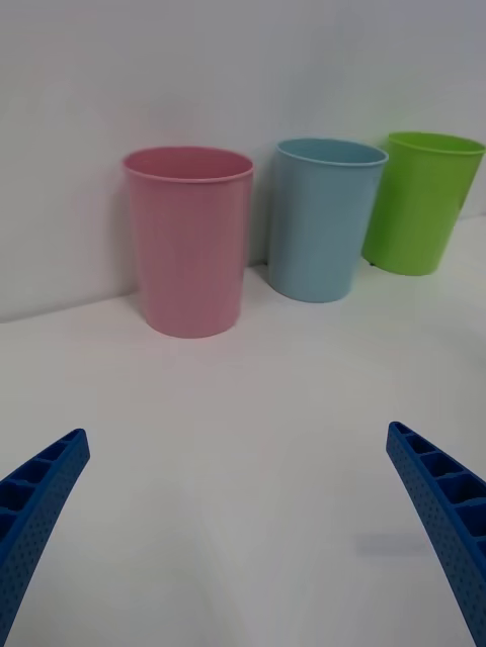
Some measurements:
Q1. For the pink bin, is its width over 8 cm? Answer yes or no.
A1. Yes

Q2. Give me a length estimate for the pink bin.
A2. It's about 26.5 cm long.

